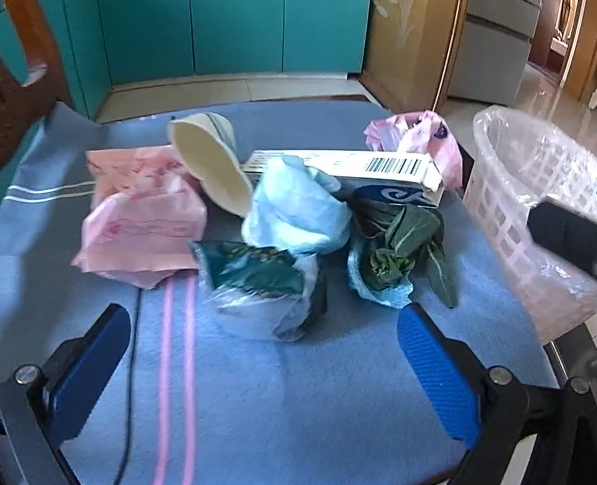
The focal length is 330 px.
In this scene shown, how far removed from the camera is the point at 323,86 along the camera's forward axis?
1461 millimetres

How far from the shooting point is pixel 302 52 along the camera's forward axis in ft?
4.58

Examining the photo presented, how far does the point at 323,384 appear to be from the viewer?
169 millimetres

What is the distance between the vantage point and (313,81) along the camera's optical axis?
1490 mm

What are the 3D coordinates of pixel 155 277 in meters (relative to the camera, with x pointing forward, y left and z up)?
(0.195, 0.090, -0.024)

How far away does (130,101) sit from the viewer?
1.23 meters

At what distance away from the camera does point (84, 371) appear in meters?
0.07

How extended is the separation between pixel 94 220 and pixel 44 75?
0.25 meters

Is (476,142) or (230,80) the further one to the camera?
(230,80)

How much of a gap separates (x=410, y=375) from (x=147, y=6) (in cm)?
155.4

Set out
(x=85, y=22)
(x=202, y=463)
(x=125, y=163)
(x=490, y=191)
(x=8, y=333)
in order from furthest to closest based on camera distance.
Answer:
(x=85, y=22) → (x=490, y=191) → (x=125, y=163) → (x=8, y=333) → (x=202, y=463)

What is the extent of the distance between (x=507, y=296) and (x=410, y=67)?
1215 millimetres

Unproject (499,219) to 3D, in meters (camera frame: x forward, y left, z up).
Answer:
(0.260, -0.184, 0.016)

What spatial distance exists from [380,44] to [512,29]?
2.800 ft

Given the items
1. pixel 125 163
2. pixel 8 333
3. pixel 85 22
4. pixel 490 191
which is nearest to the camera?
pixel 8 333

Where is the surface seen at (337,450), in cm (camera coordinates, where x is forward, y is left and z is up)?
(14.3, -2.3, -10.6)

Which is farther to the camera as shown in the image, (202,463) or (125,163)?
(125,163)

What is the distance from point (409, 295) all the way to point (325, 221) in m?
0.09

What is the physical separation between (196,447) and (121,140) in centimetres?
30.9

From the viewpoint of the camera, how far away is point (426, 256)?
211 mm

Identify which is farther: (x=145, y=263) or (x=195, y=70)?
(x=195, y=70)

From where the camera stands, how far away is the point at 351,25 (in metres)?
1.33

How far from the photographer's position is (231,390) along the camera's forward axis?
163mm
